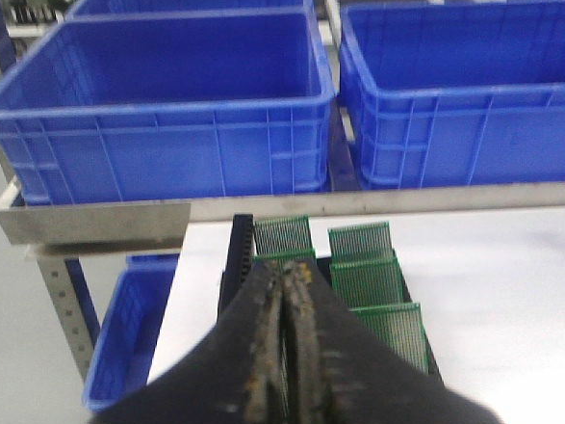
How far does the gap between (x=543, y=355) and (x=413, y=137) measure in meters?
0.27

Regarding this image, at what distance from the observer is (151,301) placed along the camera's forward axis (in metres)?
1.11

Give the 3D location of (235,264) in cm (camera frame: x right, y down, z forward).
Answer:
(-4.3, 4.7, 43.2)

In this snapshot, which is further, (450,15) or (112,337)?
(112,337)

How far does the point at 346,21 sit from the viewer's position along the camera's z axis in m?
0.73

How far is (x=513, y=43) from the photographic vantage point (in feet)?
2.68

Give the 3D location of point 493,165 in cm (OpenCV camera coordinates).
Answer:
(27.7, -6.2, 62.4)

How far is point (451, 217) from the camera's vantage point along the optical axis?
63.9 centimetres

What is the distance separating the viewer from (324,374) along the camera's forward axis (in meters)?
0.07

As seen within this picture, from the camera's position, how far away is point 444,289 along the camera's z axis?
1.729 feet

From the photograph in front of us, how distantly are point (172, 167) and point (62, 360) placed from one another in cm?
99.6

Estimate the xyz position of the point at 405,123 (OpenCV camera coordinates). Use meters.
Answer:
(0.150, -0.108, 0.572)

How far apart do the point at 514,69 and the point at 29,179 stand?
0.81 metres

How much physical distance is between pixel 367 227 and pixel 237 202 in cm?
22.7

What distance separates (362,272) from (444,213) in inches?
10.99

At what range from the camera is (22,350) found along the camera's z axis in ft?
4.55

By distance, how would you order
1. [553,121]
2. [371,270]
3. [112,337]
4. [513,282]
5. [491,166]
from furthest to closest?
[112,337], [491,166], [553,121], [513,282], [371,270]

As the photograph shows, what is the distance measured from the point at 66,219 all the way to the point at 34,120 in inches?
5.93

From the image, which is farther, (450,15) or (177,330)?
(450,15)

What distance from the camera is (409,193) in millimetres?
635

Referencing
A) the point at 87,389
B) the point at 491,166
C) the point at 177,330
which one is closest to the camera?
the point at 177,330

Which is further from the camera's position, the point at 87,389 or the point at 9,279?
the point at 9,279

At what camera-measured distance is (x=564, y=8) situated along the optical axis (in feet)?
2.56
